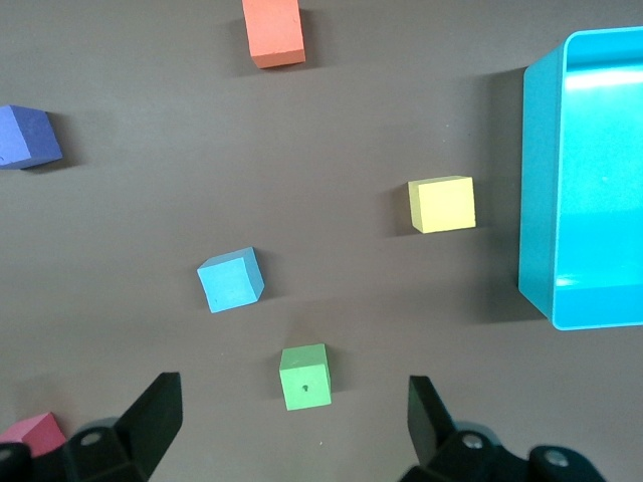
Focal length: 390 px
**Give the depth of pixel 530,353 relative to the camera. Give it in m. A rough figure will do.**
The depth is 0.57 m.

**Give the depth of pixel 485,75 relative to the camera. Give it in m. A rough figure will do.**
The depth is 0.49 m.

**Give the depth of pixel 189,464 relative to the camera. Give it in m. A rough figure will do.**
The depth is 0.60 m.

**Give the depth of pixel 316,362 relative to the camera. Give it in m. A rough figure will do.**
The depth is 0.51 m.

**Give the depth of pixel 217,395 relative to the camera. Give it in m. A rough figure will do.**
The depth is 0.58 m.

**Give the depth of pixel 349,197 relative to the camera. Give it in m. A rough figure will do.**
The depth is 0.52 m.

